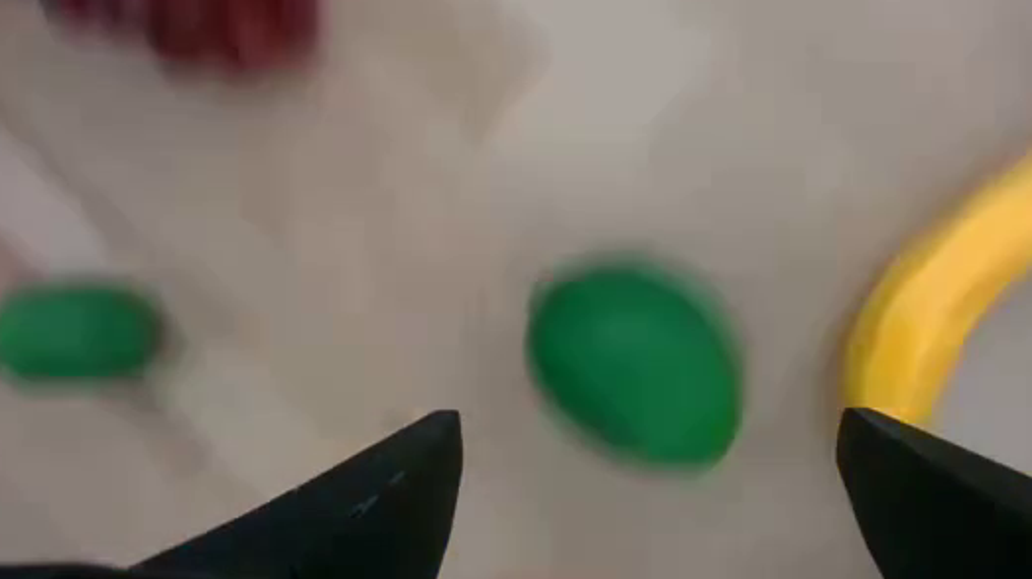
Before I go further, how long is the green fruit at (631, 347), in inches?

Around 3.1 inches.

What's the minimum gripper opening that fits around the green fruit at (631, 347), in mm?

Around 54 millimetres.

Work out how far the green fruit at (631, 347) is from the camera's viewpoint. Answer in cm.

Around 19.7 centimetres.

